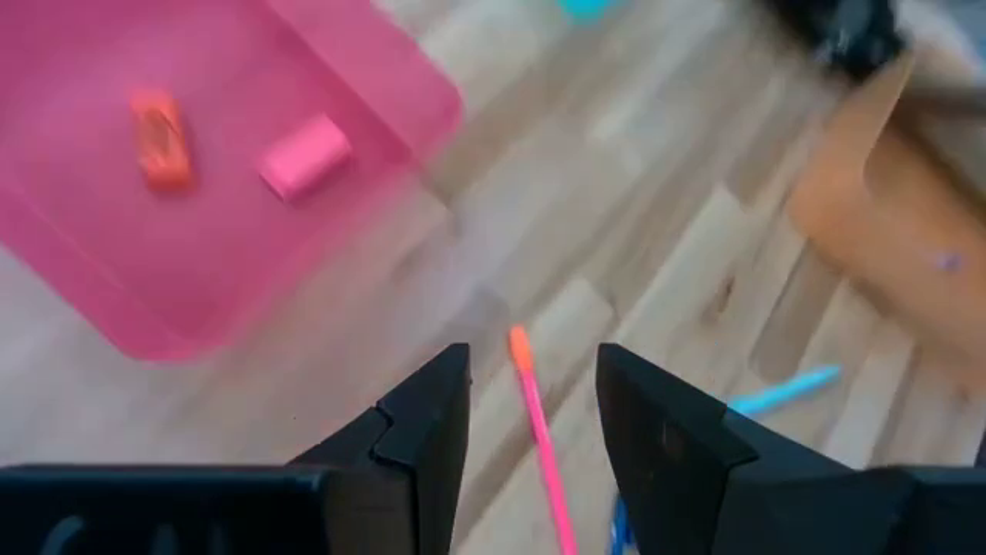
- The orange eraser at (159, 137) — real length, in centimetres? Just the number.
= 5.4
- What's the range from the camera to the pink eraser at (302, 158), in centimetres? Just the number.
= 28.0
